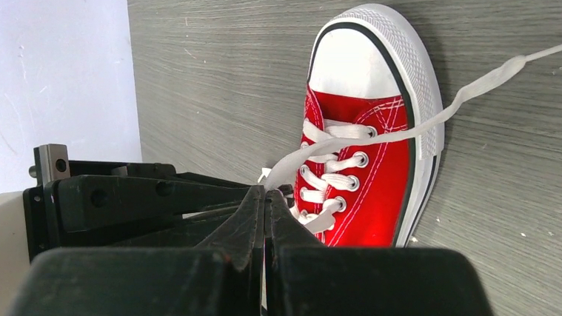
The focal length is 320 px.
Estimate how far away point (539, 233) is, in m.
0.167
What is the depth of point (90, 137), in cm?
67.6
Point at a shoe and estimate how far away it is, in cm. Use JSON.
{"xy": [367, 158], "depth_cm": 19.0}
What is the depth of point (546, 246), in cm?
16.5
